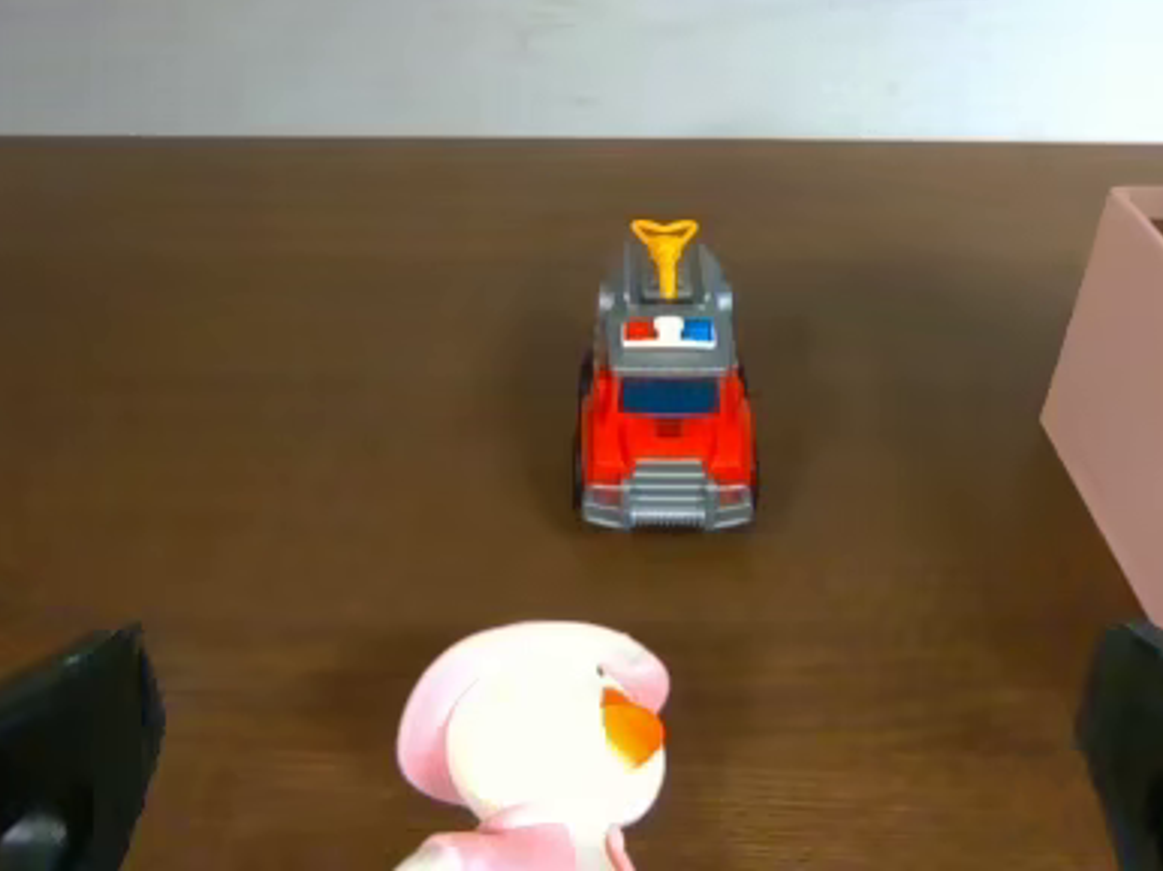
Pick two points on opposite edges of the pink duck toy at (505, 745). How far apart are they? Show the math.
Real size ≈ 6.7 cm
Opposite edges: (399, 745), (661, 745)
Size in the image = 661 - 399 = 262 px
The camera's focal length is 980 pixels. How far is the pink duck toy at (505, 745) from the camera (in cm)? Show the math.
Distance from the camera = focal length * real size / size in the image = 980 * 6.7 / 262 = 25.1 cm
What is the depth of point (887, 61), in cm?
59.8
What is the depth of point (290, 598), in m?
0.320
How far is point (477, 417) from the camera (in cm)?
39.7
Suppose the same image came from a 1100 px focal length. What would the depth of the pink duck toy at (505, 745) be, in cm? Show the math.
Distance from the camera = focal length * real size / size in the image = 1100 * 6.7 / 262 = 28.1 cm
